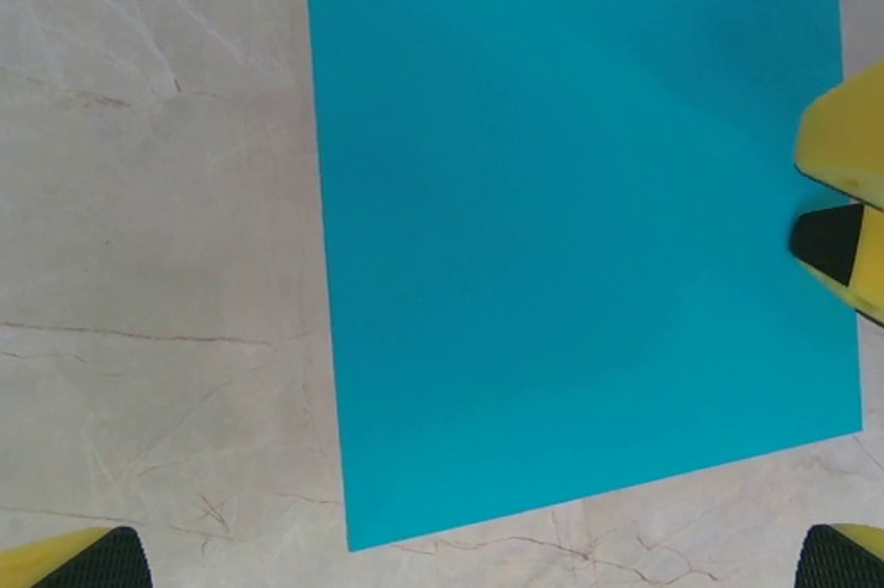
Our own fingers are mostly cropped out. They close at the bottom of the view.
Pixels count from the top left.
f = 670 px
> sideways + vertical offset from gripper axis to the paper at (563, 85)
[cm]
Move 2.7 centimeters right and 4.6 centimeters up.
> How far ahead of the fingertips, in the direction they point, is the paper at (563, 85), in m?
Roughly 0.128 meters ahead of the tips.
